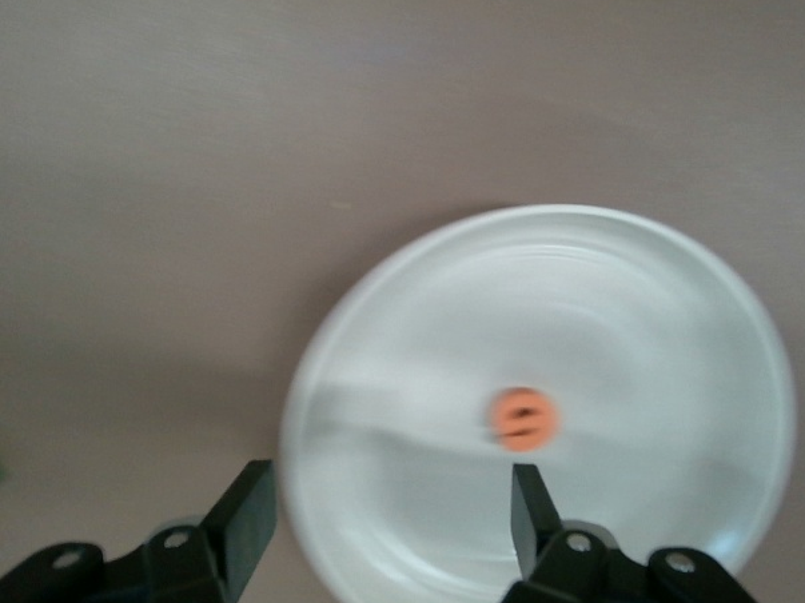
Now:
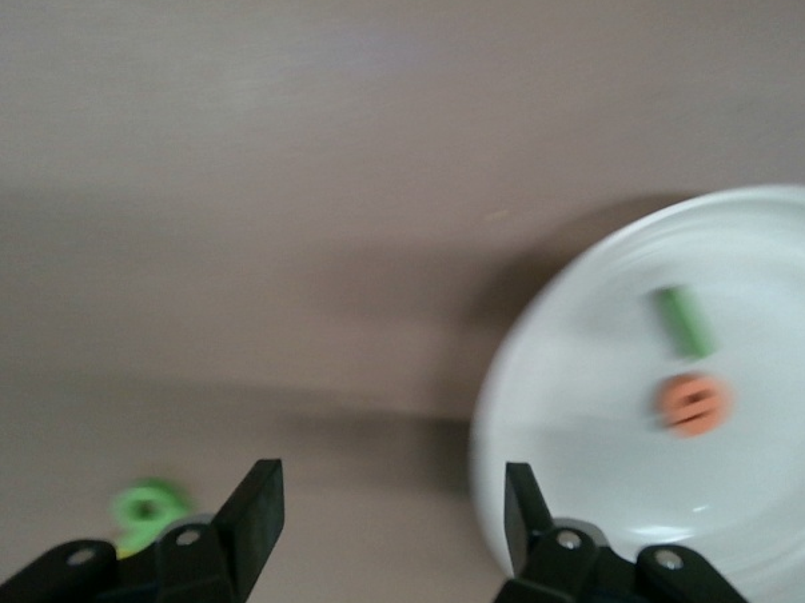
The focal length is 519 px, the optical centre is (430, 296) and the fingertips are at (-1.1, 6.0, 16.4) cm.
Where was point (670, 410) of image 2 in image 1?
[500, 424]
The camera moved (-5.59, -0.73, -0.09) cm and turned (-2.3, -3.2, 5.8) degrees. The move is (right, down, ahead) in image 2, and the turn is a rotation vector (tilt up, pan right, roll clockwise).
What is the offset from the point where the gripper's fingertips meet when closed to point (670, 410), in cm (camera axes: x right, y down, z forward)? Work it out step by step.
Same point in image 1: (500, 424)
Lens distortion: small
Corrected for the turn = (500, 424) rotated by (2.3, 3.2, -5.8) degrees = (541, 394)
Shift in x = 541 - 670 = -129 px
Pixels from centre = 541 - 430 = 111 px
Depth = (focal length × move right - pixels from centre × move ahead) / shift = (519 × (-5.59) - 111 × (-0.09)) / (-129) = (-2901.21 - (-9.99)) / (-129) = -2891.22 / (-129) = 22.4 cm
Right of the camera = (x - centre x) × depth / focal length = (670 - 430) × 22.4 / 519 = 10.4 cm
Down from the camera = (y - centre y) × depth / focal length = (410 - 296) × 22.4 / 519 = 4.9 cm
Offset = (right, down, depth) - fingertips = (10.4, 4.9, 22.4) - (-1.1, 6.0, 16.4) = (11.5, -1.1, 6.0) cm
Between the fingers? no
